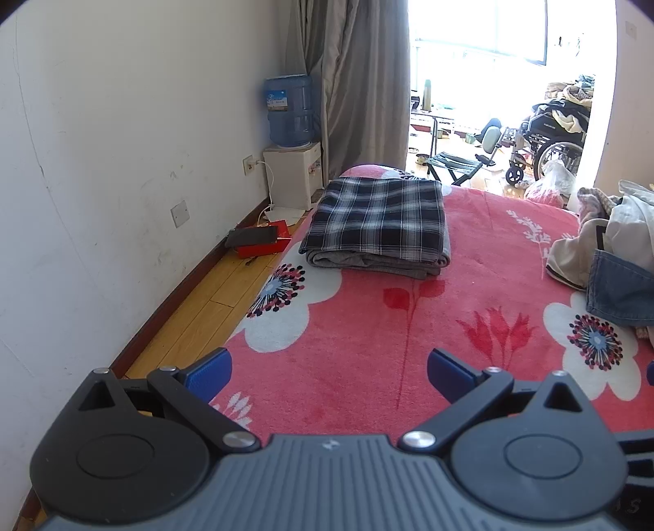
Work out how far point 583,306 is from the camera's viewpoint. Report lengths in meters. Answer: Roughly 0.429m.
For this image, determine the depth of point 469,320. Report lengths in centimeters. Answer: Its depth is about 42.9cm.
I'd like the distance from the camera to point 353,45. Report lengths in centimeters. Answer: 124.1cm.
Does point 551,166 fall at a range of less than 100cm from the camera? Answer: no
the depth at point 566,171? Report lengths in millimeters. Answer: It's roughly 1476mm from the lens.
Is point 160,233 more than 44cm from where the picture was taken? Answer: yes
